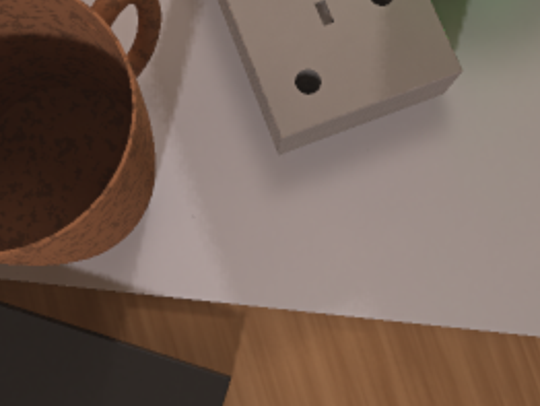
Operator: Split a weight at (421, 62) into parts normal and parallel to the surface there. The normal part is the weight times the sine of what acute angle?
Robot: ~90 deg
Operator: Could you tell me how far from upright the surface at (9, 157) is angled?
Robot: ~90 deg
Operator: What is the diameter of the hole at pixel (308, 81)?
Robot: ~0.011 m
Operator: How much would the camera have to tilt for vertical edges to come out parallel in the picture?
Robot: ~82 deg
